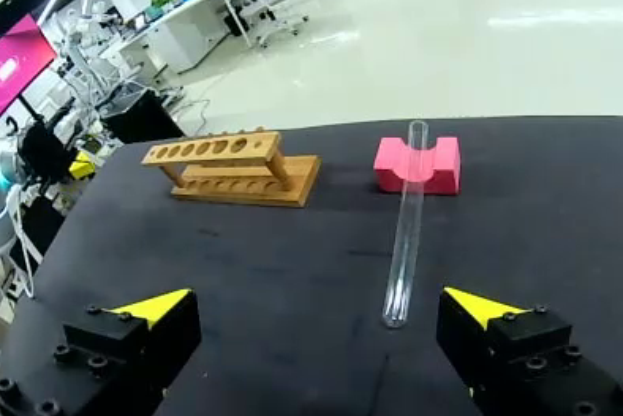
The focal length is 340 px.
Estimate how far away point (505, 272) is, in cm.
23.8
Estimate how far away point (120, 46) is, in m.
3.01
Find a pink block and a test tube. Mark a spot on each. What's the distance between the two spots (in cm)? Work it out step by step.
Pink block: at (440, 160), depth ≈ 29.4 cm
Test tube: at (413, 195), depth ≈ 30.7 cm
Difference across the image ≈ 3.9 cm
Depth difference = 30.7 − 29.4 = 1.3 cm
Distance = √(difference across the image² + depth difference²) = √(3.9² + 1.3²) = 4.1 cm
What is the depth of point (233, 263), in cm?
35.3
